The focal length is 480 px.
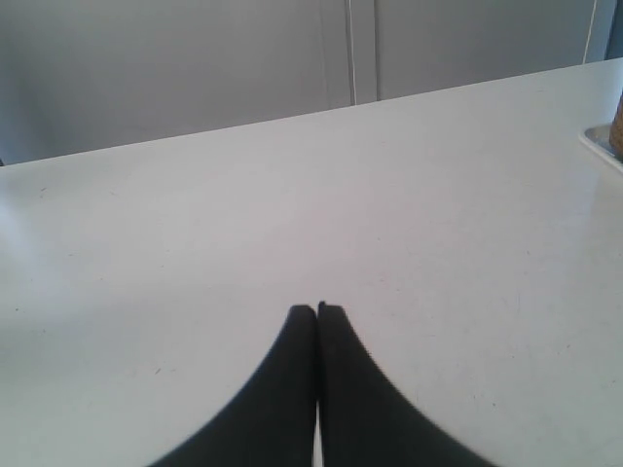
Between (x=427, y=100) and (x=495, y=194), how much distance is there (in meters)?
0.302

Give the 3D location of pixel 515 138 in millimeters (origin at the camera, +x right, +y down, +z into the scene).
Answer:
(246, -88, 577)

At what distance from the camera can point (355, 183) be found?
525 mm

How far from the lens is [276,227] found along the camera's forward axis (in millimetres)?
463

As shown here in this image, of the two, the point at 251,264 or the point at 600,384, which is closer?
the point at 600,384

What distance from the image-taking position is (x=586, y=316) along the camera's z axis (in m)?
0.319

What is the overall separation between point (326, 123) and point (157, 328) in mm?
437

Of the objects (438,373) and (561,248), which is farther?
(561,248)

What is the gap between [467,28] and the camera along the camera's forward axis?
1.042 metres

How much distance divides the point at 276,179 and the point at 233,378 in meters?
0.291

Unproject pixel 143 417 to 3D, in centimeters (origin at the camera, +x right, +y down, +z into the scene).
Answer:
(-9.8, 12.2, 28.7)

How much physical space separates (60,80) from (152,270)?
2.098 feet

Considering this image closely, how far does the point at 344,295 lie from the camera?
362 millimetres

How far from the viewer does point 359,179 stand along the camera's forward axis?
0.533 m

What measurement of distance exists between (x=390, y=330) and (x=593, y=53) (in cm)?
114.5

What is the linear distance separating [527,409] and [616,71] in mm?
664

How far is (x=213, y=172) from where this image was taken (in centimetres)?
59.5

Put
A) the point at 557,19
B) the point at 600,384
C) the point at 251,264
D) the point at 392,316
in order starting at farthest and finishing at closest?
the point at 557,19 > the point at 251,264 > the point at 392,316 > the point at 600,384

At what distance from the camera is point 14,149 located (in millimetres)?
933

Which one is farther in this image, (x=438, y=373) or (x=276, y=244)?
(x=276, y=244)

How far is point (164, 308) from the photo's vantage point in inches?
14.66

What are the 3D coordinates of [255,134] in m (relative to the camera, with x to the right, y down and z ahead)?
(-0.079, -0.113, 0.699)

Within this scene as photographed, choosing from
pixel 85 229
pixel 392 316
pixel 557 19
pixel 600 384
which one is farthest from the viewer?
pixel 557 19
